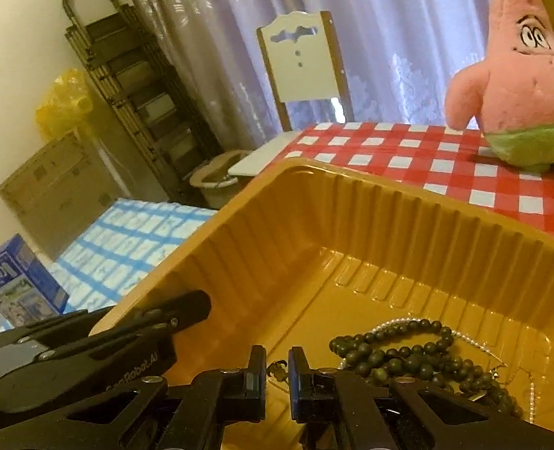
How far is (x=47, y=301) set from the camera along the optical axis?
89.2cm

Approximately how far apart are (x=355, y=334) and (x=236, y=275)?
0.096m

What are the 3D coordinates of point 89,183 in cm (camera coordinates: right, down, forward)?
(-80.5, -20.0, 137.1)

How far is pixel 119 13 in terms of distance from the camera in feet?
5.575

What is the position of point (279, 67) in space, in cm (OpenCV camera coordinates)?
(1.0, -69.9, 146.2)

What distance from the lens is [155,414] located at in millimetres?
70

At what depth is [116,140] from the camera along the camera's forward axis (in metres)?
1.768

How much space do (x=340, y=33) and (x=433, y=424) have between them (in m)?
1.477

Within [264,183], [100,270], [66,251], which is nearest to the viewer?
[264,183]

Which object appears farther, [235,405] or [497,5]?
[497,5]

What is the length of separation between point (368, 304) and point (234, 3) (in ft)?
5.281

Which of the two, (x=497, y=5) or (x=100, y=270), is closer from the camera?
(x=497, y=5)

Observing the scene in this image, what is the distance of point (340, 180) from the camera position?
10.31 inches

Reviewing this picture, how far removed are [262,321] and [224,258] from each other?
0.057m

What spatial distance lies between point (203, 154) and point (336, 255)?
2047mm

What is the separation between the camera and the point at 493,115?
31.2 cm

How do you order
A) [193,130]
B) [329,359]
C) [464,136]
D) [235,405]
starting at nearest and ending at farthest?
[235,405] → [329,359] → [464,136] → [193,130]

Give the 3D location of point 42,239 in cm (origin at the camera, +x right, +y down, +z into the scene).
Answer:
(-95.6, 3.0, 122.1)

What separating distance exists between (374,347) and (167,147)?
6.614 ft

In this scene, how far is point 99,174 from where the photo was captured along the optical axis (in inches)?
55.68

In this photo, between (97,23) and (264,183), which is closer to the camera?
(264,183)

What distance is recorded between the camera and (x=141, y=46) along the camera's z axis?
5.999 feet

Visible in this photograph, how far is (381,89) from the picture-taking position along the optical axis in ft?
4.368
